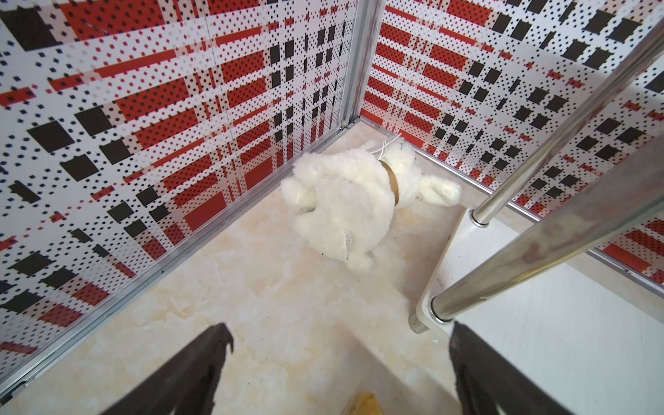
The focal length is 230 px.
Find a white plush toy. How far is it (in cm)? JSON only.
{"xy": [347, 189], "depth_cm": 27.8}
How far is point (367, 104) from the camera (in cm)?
59.4
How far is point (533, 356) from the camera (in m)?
0.250
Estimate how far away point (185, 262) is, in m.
0.316
